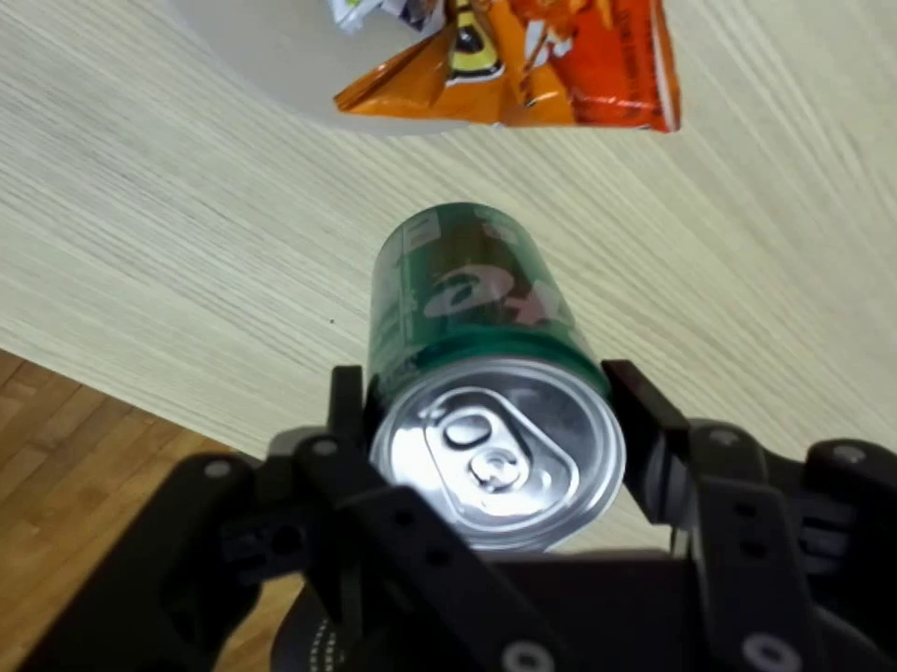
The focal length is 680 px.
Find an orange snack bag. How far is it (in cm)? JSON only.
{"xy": [532, 62], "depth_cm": 22.5}
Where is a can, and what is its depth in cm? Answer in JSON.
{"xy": [498, 440], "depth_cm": 14.3}
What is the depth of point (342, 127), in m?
0.331
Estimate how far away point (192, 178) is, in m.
0.368
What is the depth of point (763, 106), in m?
0.372
